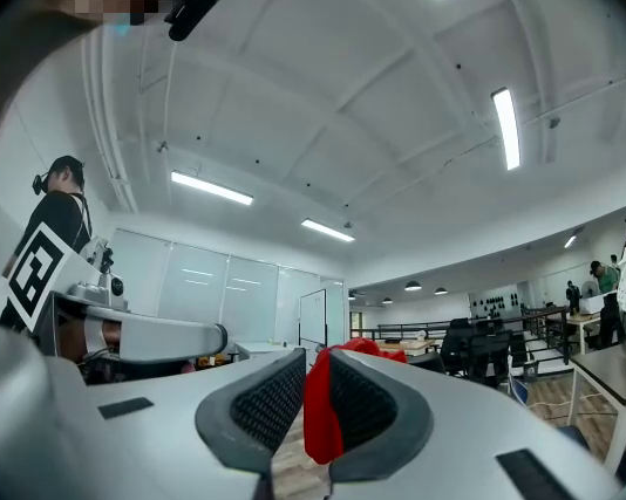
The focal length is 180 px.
Along the camera's viewing axis, the surface at (x=157, y=235) is 2.80 meters out.
The depth of the surface at (x=337, y=322) is 4.74 meters.
In the comparison between the surface at (x=352, y=175) and the surface at (x=297, y=316), the closer to the camera is the surface at (x=352, y=175).
Of the surface at (x=403, y=272) and the surface at (x=322, y=317), the one farther from the camera is the surface at (x=403, y=272).
